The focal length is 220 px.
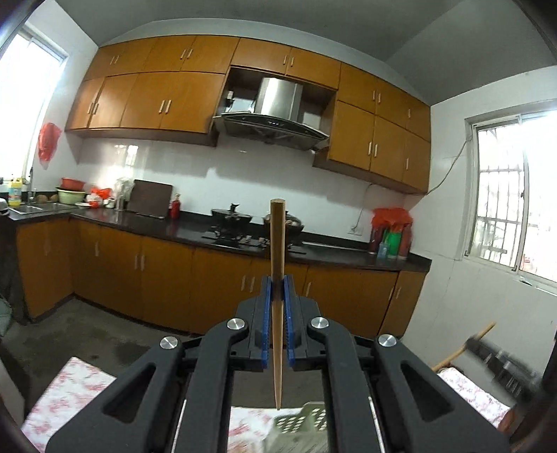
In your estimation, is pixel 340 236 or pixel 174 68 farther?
pixel 340 236

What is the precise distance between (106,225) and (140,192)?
0.565 m

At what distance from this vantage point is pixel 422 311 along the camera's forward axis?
154.7 centimetres

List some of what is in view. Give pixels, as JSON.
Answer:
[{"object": "wooden chopstick", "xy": [278, 244]}, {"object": "pale green slotted utensil holder", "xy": [299, 427]}]

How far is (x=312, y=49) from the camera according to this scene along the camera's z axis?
1.458 meters

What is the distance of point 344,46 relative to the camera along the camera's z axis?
1488mm

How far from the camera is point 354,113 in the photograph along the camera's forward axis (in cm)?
155.1

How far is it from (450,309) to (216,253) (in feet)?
6.009

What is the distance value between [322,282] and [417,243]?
1.140m

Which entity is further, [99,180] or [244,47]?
[99,180]

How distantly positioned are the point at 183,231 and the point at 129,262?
460mm

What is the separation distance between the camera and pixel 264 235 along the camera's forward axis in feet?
5.420

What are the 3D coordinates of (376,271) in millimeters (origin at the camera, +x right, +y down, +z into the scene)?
(744, 338, 1512)

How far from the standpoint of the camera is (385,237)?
1.940 meters

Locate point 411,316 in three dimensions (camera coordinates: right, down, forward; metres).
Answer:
(1.259, 0.856, 1.652)

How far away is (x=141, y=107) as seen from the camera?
4.204 ft

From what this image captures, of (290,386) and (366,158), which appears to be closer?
(290,386)

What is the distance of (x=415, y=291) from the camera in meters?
1.609
